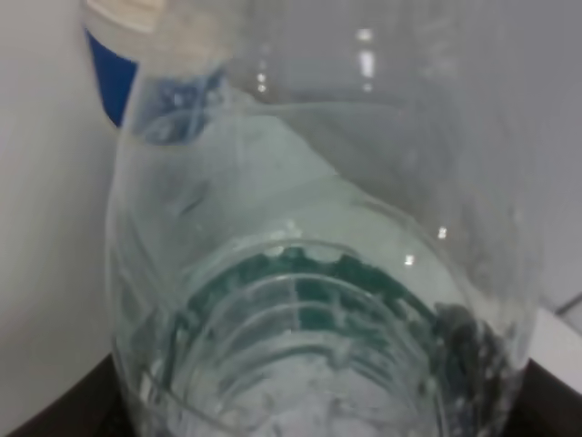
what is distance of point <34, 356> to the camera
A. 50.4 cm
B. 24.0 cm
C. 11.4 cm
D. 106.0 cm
B
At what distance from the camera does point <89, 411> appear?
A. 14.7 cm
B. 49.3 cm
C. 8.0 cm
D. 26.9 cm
C
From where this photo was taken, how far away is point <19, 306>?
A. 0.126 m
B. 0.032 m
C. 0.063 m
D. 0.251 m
D
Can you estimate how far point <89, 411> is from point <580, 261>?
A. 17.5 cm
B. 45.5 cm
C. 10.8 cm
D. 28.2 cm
D
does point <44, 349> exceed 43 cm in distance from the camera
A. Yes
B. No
B
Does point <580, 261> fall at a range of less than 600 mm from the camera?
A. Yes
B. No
A
